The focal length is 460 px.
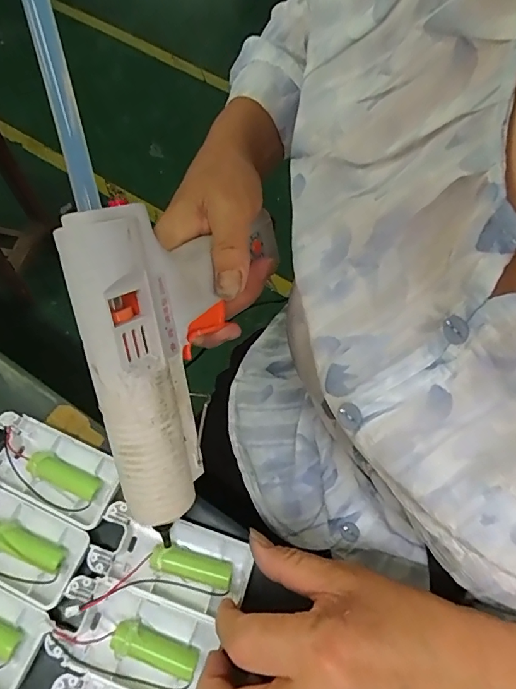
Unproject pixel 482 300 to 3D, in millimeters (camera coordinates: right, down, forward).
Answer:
(93, -18, 199)

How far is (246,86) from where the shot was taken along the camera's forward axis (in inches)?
13.15

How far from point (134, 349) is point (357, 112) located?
0.16 meters

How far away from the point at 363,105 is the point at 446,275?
94 millimetres

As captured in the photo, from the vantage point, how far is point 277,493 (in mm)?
367

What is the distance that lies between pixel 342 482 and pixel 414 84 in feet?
0.84

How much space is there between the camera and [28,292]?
3.471 feet

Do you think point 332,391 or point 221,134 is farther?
point 221,134

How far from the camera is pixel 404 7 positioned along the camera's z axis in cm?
22.7

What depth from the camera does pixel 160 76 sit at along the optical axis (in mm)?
1495

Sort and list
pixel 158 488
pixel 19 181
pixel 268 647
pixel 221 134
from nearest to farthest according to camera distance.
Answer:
1. pixel 268 647
2. pixel 158 488
3. pixel 221 134
4. pixel 19 181

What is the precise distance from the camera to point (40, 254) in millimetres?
1066

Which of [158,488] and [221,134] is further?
[221,134]

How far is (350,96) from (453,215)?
0.301 ft

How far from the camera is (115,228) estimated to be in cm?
20.7

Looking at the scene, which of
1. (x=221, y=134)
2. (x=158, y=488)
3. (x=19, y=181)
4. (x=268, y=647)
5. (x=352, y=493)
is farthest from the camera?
(x=19, y=181)

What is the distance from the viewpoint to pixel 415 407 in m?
0.22

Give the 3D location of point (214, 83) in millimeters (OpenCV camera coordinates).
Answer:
(-164, -956, 1672)

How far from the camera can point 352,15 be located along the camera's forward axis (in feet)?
0.83

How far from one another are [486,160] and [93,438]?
0.915 ft

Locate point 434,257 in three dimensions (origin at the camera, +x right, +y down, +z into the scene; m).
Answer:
(0.084, -0.042, 0.227)

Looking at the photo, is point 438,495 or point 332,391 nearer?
point 438,495

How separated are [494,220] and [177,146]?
1474 mm
